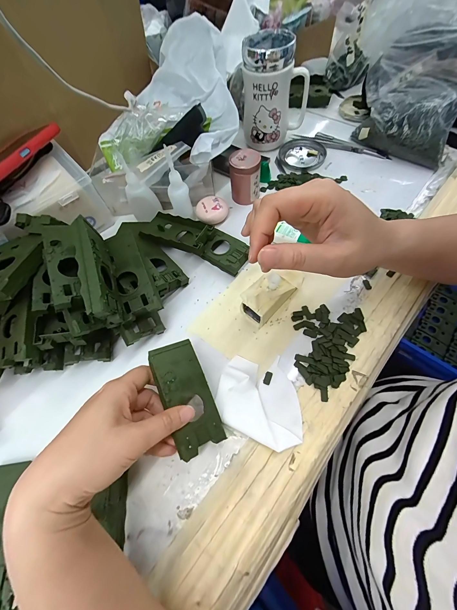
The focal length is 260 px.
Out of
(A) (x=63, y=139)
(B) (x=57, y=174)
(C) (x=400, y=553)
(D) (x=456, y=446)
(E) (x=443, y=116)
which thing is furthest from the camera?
(A) (x=63, y=139)

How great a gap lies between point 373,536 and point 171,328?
0.268m

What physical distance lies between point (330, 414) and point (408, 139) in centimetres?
43.2

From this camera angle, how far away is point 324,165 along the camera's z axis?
1.441 feet

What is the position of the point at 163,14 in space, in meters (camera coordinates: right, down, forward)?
(-0.145, -0.649, 0.576)

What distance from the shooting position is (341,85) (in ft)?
1.746

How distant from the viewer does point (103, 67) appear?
446 millimetres

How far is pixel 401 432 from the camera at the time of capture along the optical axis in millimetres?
269

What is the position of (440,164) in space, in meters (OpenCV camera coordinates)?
(0.338, -0.224, 0.411)

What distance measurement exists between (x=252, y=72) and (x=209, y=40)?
0.083 m

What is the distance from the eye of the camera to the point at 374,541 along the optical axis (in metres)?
0.200

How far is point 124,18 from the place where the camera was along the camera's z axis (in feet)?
1.421

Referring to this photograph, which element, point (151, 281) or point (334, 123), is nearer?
point (151, 281)

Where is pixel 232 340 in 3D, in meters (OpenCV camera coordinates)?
(0.005, 0.042, 0.309)

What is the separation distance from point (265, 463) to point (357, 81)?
2.457ft

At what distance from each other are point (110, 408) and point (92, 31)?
567mm

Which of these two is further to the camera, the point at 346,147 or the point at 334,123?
the point at 334,123

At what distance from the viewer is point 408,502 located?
0.202m

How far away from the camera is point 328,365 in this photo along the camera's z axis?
280 mm

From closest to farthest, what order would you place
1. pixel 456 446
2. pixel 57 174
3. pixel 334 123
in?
pixel 456 446
pixel 57 174
pixel 334 123

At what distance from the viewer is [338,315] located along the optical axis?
0.314 metres

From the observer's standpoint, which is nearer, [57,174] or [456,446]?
[456,446]

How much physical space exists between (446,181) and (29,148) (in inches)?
23.25
